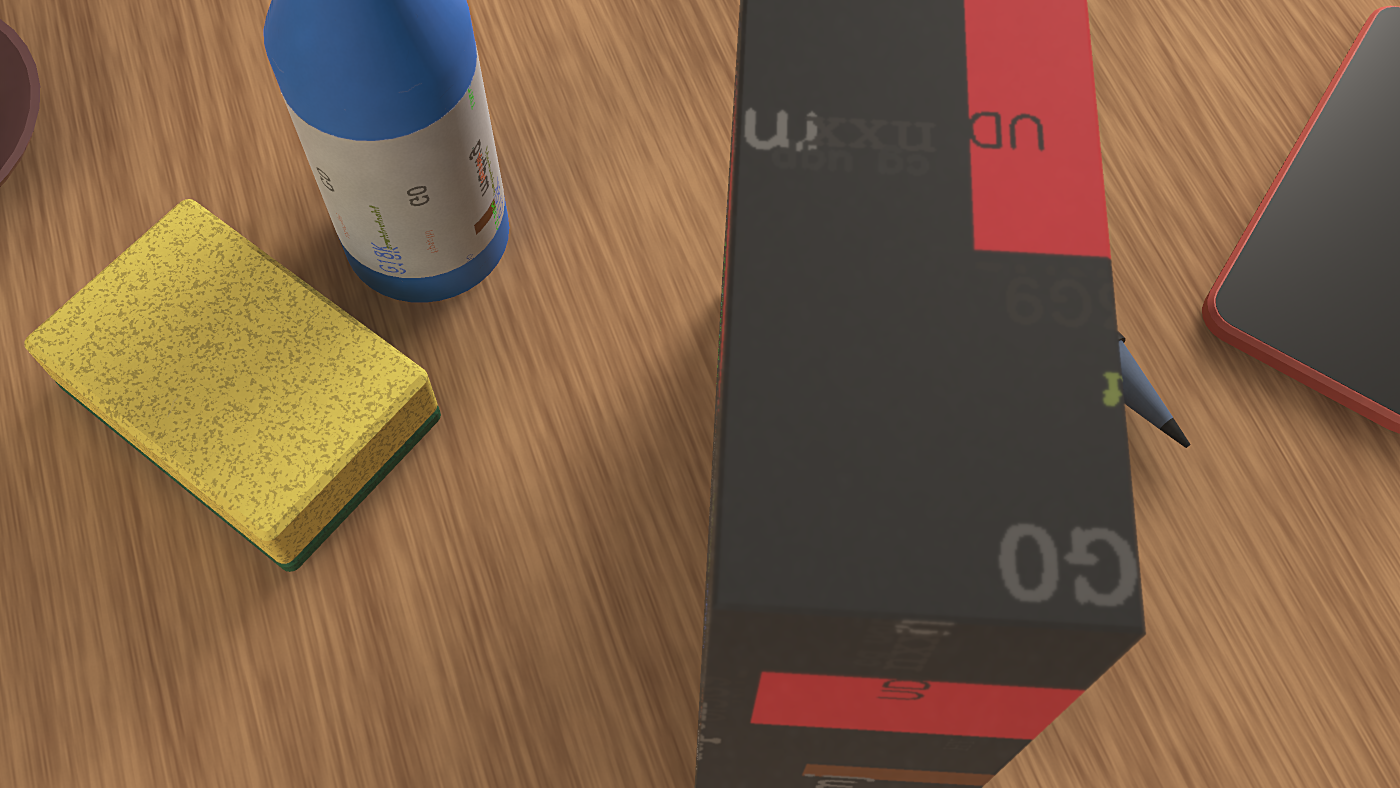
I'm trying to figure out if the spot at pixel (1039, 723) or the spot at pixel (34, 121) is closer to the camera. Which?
the spot at pixel (1039, 723)
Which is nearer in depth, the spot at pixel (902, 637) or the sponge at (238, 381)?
the spot at pixel (902, 637)
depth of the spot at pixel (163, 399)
38.8 cm
